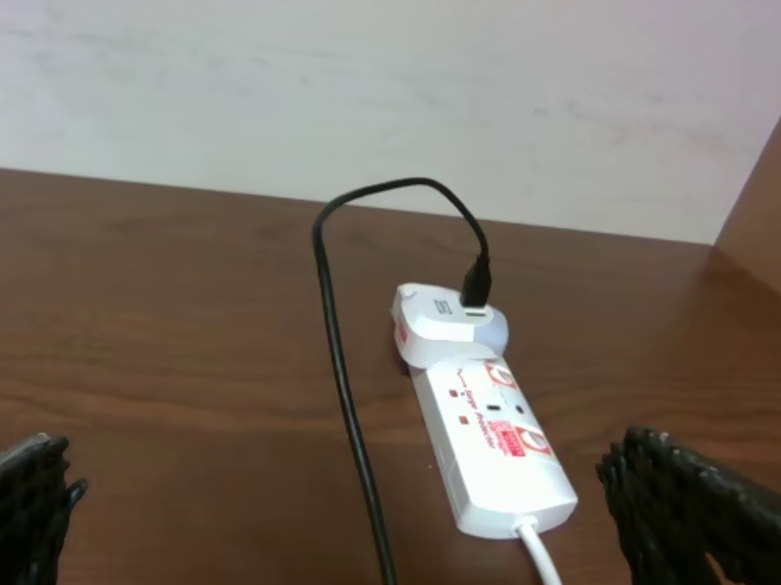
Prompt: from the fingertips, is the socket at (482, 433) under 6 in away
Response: no

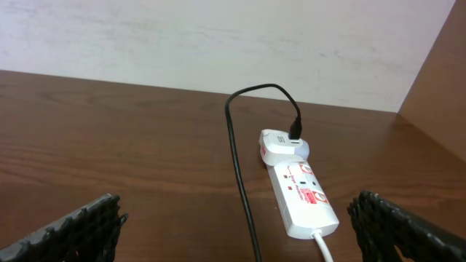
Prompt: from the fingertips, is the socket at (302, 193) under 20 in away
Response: yes

